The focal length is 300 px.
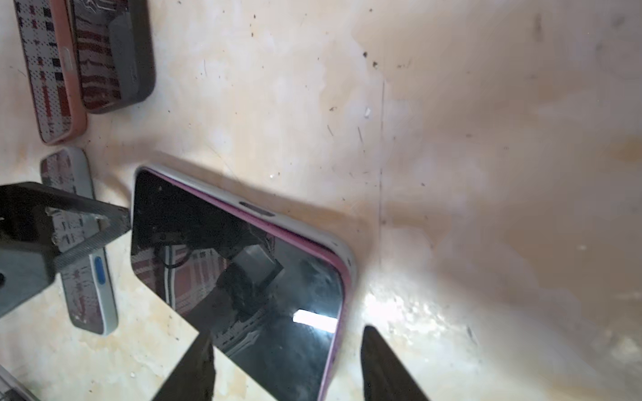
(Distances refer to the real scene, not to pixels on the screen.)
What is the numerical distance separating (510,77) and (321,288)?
9.4cm

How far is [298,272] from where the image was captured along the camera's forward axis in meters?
0.13

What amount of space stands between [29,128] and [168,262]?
25.3cm

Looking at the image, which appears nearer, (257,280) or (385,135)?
(385,135)

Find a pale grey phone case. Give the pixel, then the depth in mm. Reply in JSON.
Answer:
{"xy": [347, 253], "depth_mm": 132}

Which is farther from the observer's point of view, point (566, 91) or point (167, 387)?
point (566, 91)

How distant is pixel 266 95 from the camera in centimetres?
13.8

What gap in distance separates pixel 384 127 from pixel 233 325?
11.6 centimetres

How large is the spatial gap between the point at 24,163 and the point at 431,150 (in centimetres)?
40.4

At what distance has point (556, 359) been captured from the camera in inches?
4.26

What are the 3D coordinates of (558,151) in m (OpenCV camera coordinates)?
(0.069, -0.014, 0.098)

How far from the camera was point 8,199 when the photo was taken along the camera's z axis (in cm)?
17.6

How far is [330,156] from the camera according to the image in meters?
0.13

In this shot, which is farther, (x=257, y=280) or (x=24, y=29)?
(x=24, y=29)

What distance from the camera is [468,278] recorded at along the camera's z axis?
0.377 ft

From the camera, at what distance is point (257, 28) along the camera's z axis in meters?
0.13

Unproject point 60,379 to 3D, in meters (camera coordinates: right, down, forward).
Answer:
(-0.295, 0.189, 0.323)

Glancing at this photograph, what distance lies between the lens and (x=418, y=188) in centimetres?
11.6
